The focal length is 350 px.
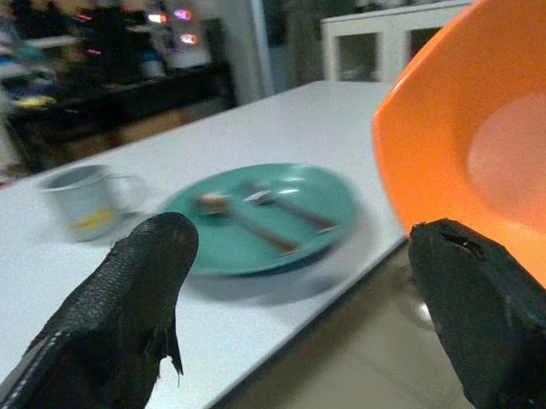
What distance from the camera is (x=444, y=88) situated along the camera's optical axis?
0.689 ft

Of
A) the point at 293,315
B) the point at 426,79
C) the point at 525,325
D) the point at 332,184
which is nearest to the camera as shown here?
the point at 525,325

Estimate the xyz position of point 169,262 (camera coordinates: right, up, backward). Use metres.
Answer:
(-0.025, -0.013, -0.082)

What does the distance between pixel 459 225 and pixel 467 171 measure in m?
0.151

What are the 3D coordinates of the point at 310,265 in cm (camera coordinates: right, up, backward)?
(3.2, -5.7, -32.8)

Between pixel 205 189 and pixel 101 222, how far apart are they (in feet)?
0.426

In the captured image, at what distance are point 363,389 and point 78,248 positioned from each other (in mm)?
773

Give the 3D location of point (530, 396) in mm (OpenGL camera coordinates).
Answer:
(46, -35, -63)

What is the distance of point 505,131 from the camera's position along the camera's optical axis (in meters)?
0.216

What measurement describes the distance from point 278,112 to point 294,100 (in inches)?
3.95

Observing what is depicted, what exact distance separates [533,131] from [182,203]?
1.114 feet

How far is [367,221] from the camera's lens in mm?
373

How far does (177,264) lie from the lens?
0.288ft

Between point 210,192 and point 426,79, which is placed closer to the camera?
point 426,79

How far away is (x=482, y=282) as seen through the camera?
2.73 inches

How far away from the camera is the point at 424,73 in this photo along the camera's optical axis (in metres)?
0.202

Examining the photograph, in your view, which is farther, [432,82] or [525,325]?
[432,82]

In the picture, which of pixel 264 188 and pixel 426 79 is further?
pixel 264 188

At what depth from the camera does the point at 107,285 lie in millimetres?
63

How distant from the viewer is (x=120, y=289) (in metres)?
0.063

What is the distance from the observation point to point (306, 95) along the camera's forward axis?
0.942m

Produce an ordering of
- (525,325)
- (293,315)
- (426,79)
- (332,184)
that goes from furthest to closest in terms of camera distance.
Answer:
(332,184), (293,315), (426,79), (525,325)

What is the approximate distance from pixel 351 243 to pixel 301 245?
0.051 meters
